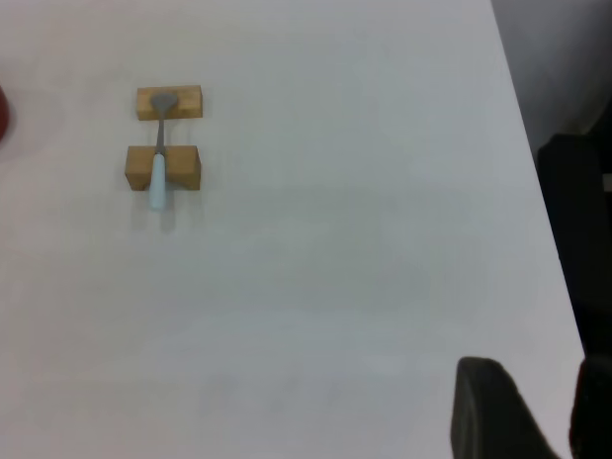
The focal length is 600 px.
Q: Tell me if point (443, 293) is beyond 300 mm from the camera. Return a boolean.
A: true
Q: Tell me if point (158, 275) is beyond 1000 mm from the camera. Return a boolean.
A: false
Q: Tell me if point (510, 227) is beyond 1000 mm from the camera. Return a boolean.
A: false
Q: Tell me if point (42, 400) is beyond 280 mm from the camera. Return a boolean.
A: true
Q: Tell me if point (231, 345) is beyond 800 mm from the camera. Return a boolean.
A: false
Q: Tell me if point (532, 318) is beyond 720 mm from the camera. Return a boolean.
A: false
